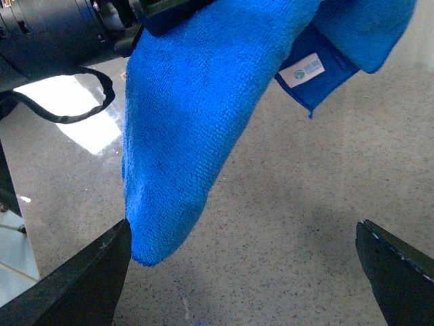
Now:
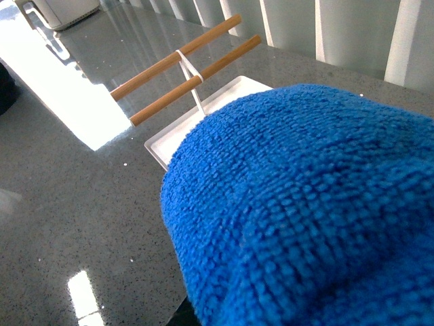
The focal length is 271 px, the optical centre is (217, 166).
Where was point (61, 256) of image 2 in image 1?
[87, 216]
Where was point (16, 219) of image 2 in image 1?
[39, 196]
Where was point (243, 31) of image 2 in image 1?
hidden
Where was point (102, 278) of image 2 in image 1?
hidden
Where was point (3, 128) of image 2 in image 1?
[10, 126]
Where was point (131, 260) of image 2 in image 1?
hidden
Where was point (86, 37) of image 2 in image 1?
hidden
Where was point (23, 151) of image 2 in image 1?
[34, 143]
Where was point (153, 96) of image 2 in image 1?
hidden
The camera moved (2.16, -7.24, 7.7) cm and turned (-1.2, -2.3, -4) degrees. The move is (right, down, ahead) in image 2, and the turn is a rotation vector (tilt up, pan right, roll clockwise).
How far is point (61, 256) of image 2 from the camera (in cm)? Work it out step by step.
In image 1: (87, 216)
Lens distortion: small
Without the rotation = (87, 216) rotated by (1.2, 2.3, 4) degrees = (98, 201)
Disparity in y = 201 - 256 = -55 px
Pixels from centre = 201 - 166 = 35 px
Depth = (focal length * move down - pixels from centre * move ahead) / disparity = (271 * (-7.24) - 35 * 7.7) / (-55) = (-1962.04 - 269.5) / (-55) = -2231.54 / (-55) = 40.6 cm
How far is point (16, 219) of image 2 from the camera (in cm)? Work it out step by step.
In image 1: (39, 196)
Lens distortion: small
Without the rotation = (39, 196) rotated by (1.2, 2.3, 4) degrees = (53, 178)
Disparity in y = 178 - 219 = -41 px
Pixels from centre = 178 - 166 = 12 px
Depth = (focal length * move down - pixels from centre * move ahead) / disparity = (271 * (-7.24) - 12 * 7.7) / (-41) = (-1962.04 - 92.4) / (-41) = -2054.44 / (-41) = 50.1 cm
